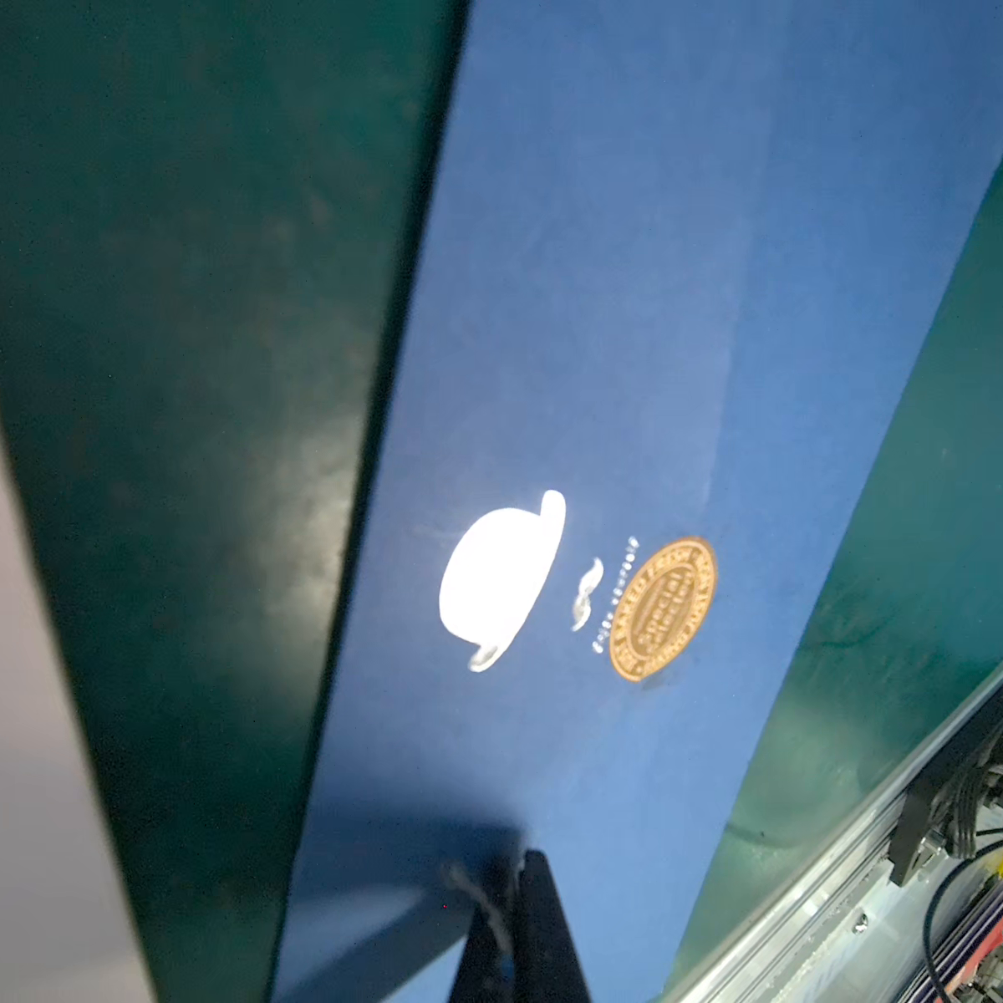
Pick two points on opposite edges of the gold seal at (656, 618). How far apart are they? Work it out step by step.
Real span ≈ 2.5 cm
Edge pixels: (622, 677), (702, 540)
Apparent span = √((702 - 622)² + (677 - 540)²) = 159 px
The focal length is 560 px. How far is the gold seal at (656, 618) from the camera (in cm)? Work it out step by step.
Depth = focal length × real span / apparent span = 560 × 2.5 / 159 = 8.8 cm
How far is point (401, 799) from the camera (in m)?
0.078
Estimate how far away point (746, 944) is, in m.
0.201
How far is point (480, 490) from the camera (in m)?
0.065
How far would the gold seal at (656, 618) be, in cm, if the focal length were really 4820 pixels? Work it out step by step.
Depth = focal length × real span / apparent span = 4820 × 2.5 / 159 = 75.8 cm
